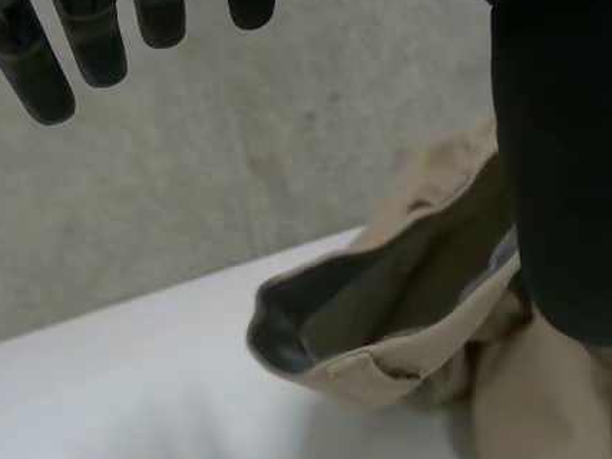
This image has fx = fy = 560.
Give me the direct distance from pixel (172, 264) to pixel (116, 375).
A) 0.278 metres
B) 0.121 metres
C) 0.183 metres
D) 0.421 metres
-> C)
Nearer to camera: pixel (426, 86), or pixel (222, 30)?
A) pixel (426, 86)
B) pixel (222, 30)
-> B)
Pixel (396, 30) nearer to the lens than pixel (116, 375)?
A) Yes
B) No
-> B)
